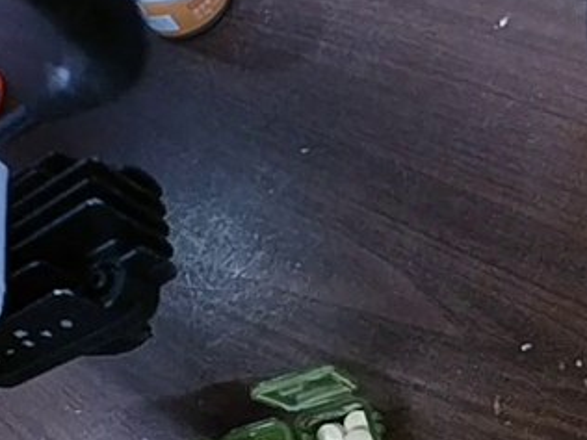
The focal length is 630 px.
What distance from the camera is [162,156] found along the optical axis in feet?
1.018

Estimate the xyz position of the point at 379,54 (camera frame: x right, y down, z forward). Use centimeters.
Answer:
(4.1, -7.9, 29.2)

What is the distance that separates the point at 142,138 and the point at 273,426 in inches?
6.60

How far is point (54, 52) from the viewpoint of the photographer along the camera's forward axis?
0.368m

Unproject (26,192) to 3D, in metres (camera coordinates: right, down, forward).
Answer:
(-0.053, -0.005, 0.118)

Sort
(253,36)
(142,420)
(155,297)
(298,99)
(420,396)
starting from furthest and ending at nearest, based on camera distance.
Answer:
(253,36) > (298,99) > (142,420) > (420,396) > (155,297)

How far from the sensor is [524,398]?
8.66 inches

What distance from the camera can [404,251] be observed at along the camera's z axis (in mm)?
256

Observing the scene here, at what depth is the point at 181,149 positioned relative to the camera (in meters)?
0.308

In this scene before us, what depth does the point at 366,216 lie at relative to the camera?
0.266m

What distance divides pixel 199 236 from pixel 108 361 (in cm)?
7.2

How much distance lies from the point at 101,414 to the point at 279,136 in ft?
0.505

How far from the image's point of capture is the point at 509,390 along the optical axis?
8.77 inches

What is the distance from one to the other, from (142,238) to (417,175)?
0.563 ft

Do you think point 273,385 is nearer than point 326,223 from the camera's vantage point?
Yes

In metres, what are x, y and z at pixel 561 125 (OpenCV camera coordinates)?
(0.115, -0.039, 0.252)

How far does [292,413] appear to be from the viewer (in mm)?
244

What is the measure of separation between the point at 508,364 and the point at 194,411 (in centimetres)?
13.0

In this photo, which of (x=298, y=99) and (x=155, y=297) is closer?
(x=155, y=297)

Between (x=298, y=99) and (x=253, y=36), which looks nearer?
(x=298, y=99)

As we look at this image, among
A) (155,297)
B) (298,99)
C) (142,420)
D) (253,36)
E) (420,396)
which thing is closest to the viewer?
(155,297)

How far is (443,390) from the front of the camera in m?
0.231

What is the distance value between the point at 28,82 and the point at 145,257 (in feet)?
0.995
